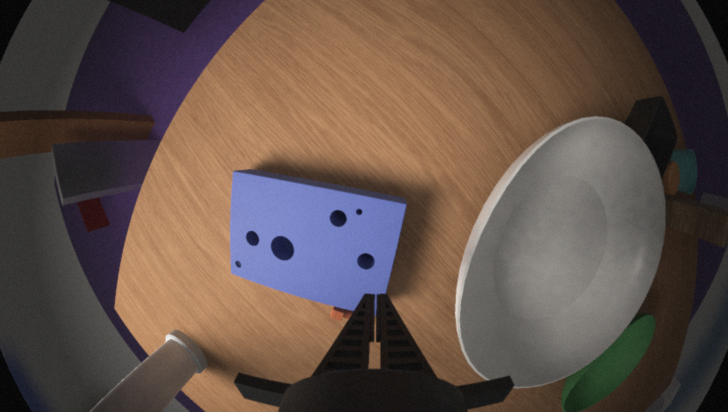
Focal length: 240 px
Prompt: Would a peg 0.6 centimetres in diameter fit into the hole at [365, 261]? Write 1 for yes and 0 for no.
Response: 1

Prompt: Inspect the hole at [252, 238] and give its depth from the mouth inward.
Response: 1.2 centimetres

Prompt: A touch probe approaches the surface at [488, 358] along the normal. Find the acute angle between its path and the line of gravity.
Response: 62 degrees

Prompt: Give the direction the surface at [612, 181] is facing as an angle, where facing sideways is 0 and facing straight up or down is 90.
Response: 53 degrees

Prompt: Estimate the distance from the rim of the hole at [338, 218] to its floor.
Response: 2.3 centimetres

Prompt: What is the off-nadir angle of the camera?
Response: 13 degrees

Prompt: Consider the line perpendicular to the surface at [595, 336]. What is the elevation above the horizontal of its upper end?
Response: 26 degrees

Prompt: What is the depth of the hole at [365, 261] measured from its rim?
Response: 2.5 centimetres

